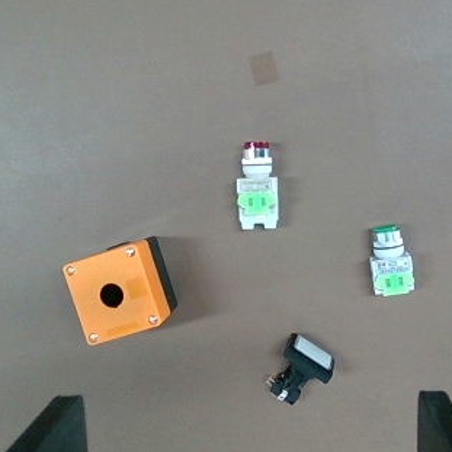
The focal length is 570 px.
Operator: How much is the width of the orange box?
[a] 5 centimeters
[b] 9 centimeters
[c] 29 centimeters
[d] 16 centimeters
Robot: b
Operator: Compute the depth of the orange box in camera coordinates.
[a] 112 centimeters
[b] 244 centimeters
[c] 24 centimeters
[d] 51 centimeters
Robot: d
